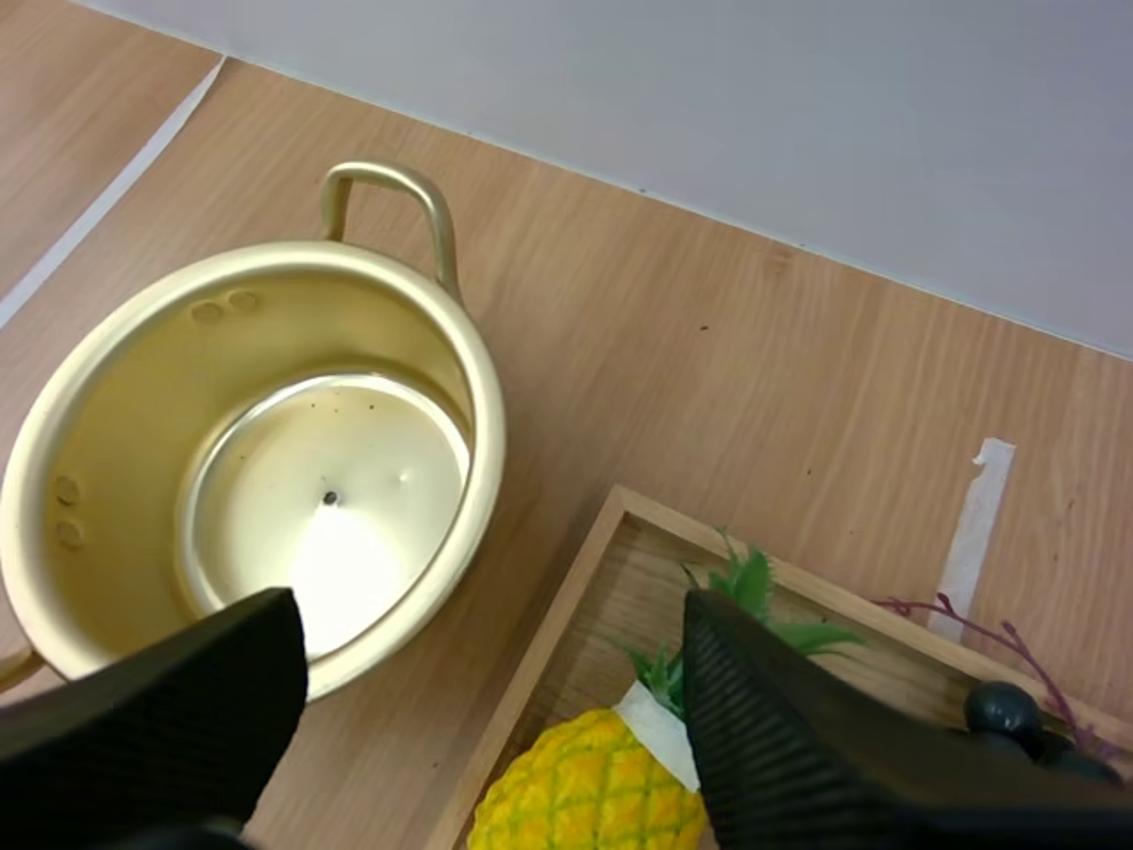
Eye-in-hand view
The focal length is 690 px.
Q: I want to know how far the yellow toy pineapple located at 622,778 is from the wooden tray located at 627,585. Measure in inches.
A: 3.2 in
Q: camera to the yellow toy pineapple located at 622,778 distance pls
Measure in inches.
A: 7.3 in
